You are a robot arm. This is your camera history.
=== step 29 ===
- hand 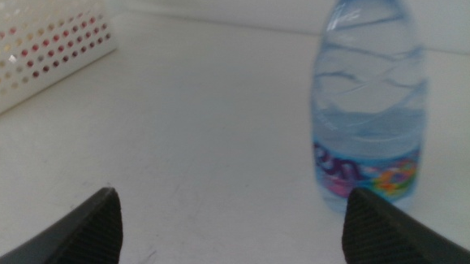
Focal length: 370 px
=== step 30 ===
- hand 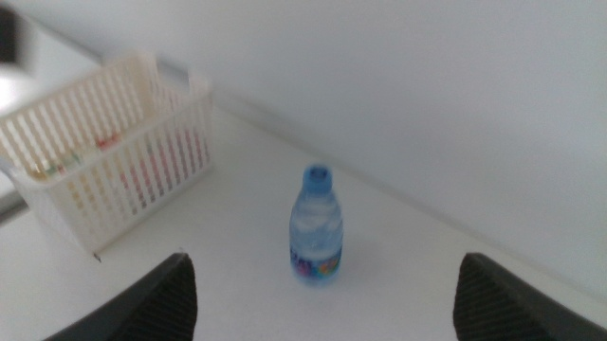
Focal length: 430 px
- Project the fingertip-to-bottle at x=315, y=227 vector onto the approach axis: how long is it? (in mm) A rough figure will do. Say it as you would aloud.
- Three hundred twenty-two millimetres
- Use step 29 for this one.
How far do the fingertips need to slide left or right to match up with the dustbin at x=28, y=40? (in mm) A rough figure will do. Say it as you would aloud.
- Two hundred thirty-nine millimetres left
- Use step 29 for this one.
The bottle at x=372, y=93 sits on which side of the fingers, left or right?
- Right
